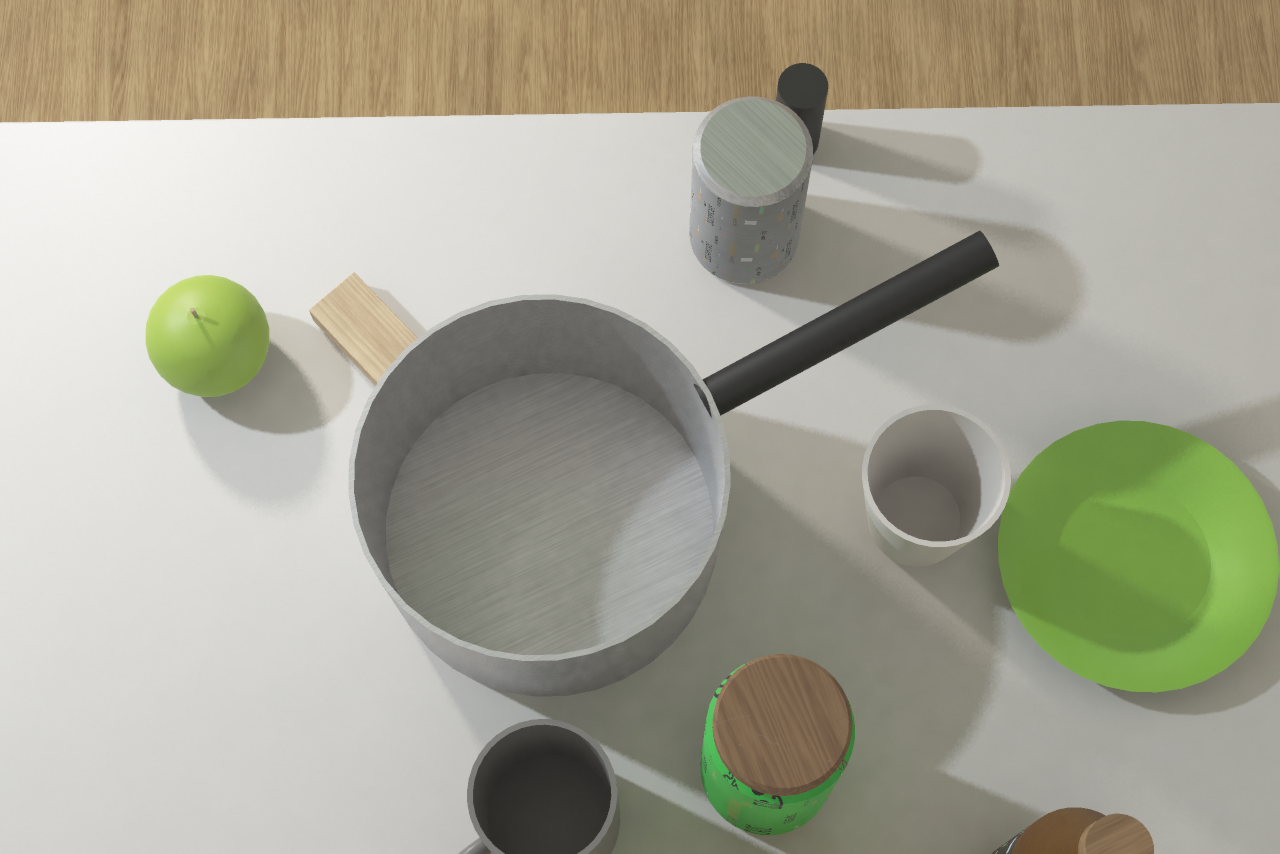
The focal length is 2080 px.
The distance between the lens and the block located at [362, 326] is one hundred twenty-one centimetres.
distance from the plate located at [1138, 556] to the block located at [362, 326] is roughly forty-seven centimetres
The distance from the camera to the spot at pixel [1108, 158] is one hundred twenty-seven centimetres.
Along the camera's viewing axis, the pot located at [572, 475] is one hundred twenty centimetres out.
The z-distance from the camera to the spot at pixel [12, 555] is one hundred nineteen centimetres.
